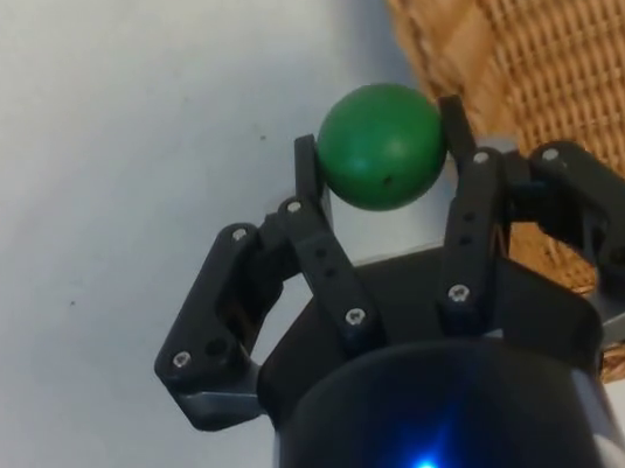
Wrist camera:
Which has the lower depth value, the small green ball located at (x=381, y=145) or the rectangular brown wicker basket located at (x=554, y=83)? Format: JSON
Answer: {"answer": "small green ball"}
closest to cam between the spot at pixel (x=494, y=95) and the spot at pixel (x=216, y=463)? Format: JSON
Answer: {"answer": "spot at pixel (x=494, y=95)"}
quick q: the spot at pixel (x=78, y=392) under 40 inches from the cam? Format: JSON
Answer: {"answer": true}
